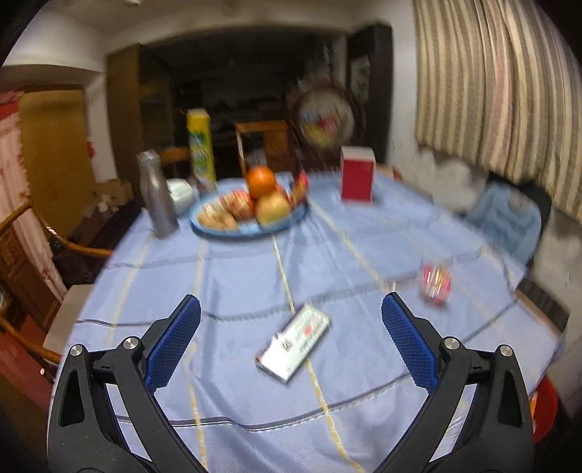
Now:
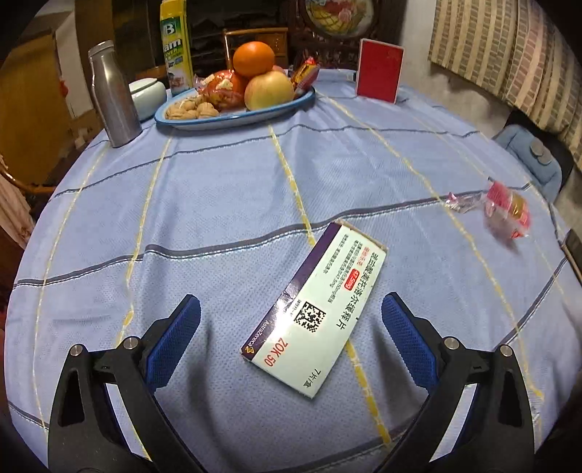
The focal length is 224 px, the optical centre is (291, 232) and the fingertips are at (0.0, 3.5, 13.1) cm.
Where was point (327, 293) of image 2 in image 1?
[295, 336]
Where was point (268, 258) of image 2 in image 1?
[270, 323]
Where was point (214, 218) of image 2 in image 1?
[241, 300]
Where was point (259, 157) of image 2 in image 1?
[266, 263]
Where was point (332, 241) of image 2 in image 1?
[300, 313]
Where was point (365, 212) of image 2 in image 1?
[325, 297]
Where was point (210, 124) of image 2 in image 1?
[233, 235]
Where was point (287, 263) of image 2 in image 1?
[279, 325]
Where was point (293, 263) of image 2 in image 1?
[282, 324]
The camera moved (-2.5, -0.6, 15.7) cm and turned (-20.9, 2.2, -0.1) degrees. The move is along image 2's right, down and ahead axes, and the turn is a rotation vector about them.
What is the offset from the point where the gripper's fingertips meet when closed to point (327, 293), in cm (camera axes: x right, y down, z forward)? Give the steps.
Match in image 1: (295, 336)
Lens distortion: too large to triangulate
Depth by eye ≈ 11.7 cm
Right of the camera = (x − centre x) × depth ÷ focal length = (327 − 291) × 11.7 ÷ 224 = 1.9 cm
Down from the camera = (y − centre y) × depth ÷ focal length = (293 − 232) × 11.7 ÷ 224 = 3.2 cm
From the fingertips = (right, down, depth) − fingertips = (1.9, 3.2, 11.7) − (0.0, 3.5, 13.1) = (1.9, -0.3, -1.4) cm
Between the fingers? yes
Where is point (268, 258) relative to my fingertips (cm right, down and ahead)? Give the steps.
Match in image 1: (270, 323)
Lens distortion: too large to triangulate
Depth by eye ≈ 15.7 cm
Right of the camera = (x − centre x) × depth ÷ focal length = (268 − 291) × 15.7 ÷ 224 = -1.6 cm
Down from the camera = (y − centre y) × depth ÷ focal length = (258 − 232) × 15.7 ÷ 224 = 1.8 cm
From the fingertips = (right, down, depth) − fingertips = (-1.6, 1.8, 15.7) − (0.0, 3.5, 13.1) = (-1.6, -1.7, 2.6) cm
Between the fingers? no
